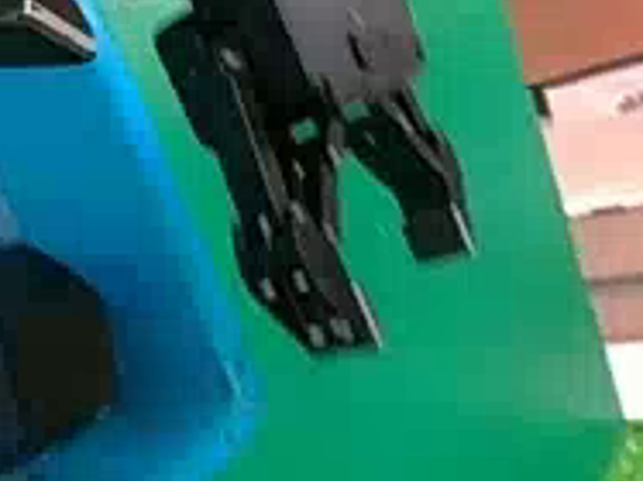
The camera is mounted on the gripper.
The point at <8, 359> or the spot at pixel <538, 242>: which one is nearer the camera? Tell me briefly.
Going with the point at <8, 359>.
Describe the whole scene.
A black two-fingered gripper reaches down from the top over a plain green surface. On the left is a bright blue area with dark objects, one of them large and rounded. Along the right edge are blurry brown, pale pink and white shapes, with a bit of bright green in the bottom corner.
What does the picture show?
A black robot gripper is seen over a green surface, with a blue object holding dark items on the left and brown and pale pink shapes on the right.
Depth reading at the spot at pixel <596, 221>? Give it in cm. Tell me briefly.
Maybe 245.3cm.
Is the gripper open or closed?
The gripper is open.
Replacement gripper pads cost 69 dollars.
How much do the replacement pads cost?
They cost 69 dollars.
